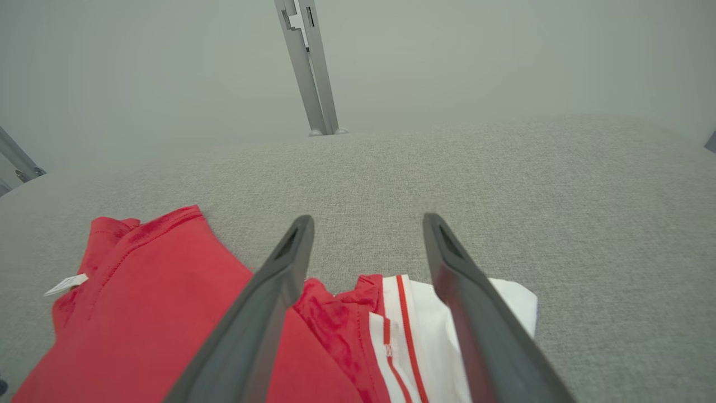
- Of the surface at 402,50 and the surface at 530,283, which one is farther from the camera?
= surface at 402,50
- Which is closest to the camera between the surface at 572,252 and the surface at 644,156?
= surface at 572,252
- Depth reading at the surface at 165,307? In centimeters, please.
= 17.1
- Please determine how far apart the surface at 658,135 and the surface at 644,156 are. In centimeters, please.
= 6.5
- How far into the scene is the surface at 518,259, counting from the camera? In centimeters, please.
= 19.3
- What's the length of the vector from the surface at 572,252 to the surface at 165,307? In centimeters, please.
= 27.7
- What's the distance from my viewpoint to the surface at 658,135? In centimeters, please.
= 29.8
